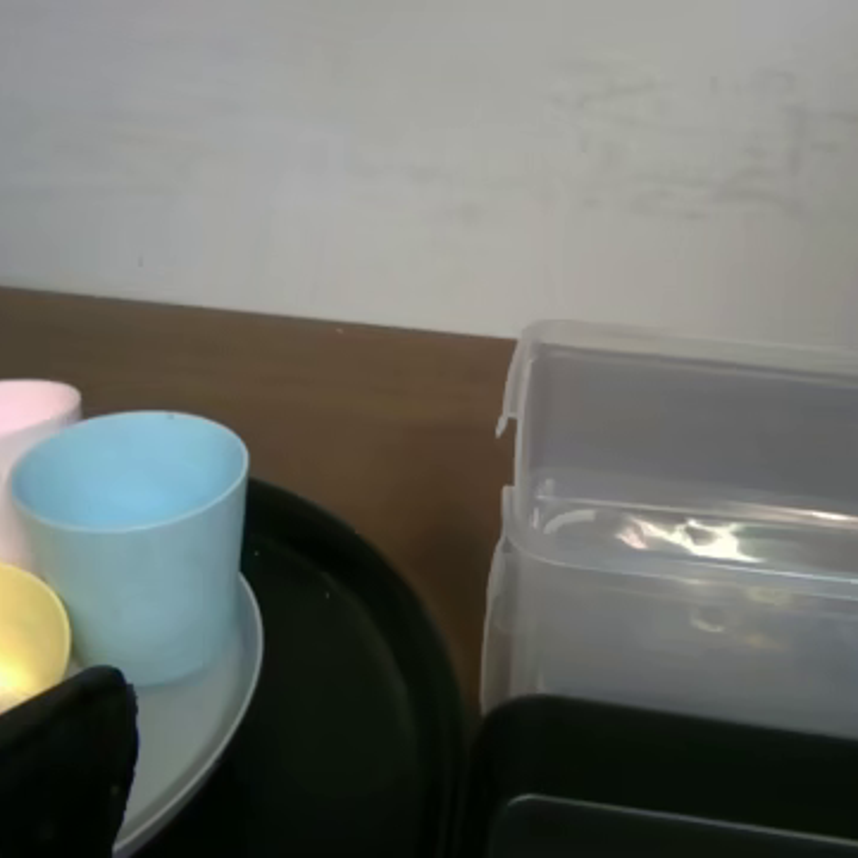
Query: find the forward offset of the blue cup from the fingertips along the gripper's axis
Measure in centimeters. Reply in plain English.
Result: Counting only the direction the gripper points, the blue cup is ahead of the jaw tips by 18.7cm.
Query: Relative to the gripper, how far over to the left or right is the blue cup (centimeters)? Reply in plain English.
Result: Compared with the fingertips, the blue cup sits off to the side by 14.4cm to the left.
